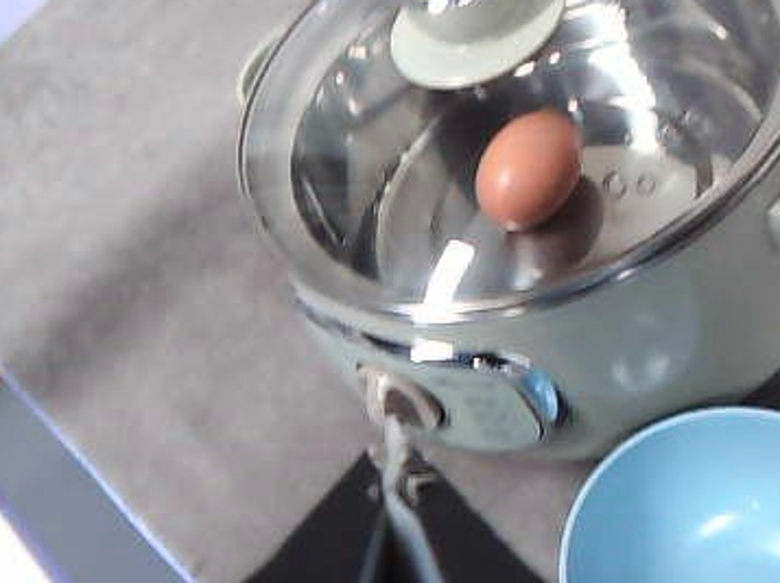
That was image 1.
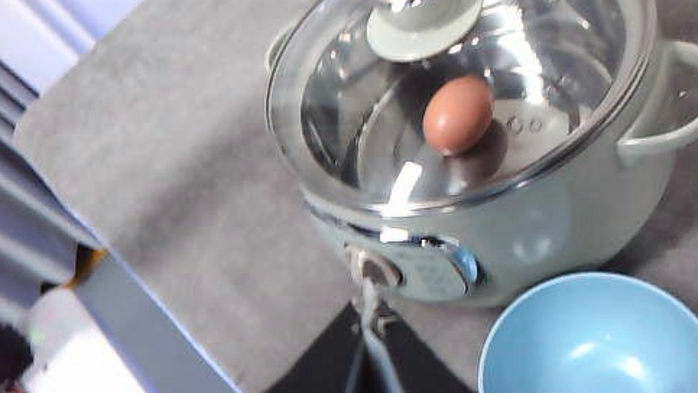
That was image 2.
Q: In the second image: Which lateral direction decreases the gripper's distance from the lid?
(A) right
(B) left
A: (A) right
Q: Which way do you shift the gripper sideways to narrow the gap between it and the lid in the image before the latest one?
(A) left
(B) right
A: (B) right
